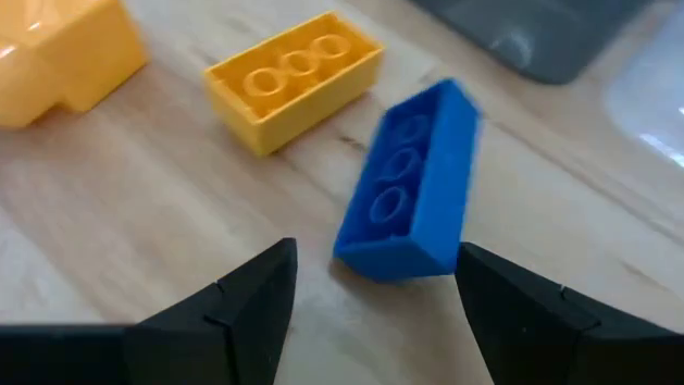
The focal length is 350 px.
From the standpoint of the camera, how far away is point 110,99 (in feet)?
0.469

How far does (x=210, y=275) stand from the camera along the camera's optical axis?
112 mm

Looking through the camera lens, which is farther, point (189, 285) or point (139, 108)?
point (139, 108)

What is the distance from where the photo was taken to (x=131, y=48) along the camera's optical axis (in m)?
0.143

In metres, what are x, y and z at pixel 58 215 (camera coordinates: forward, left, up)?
(0.116, 0.093, -0.008)

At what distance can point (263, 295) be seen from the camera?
7.4 cm

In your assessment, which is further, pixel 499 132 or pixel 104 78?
pixel 499 132

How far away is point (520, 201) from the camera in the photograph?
141 mm

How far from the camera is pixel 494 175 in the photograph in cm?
14.6

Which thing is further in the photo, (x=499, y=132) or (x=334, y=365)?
(x=499, y=132)

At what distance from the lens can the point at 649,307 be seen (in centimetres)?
12.4

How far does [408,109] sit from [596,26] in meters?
0.168

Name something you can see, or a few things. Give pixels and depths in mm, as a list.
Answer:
- blue brick (410,198): 100 mm

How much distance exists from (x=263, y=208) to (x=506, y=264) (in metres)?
0.080

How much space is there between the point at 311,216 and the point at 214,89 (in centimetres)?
5.6

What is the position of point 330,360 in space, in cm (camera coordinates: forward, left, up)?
(10.4, 0.3, -4.9)

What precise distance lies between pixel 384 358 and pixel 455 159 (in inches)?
2.49

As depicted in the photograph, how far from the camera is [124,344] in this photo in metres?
0.035
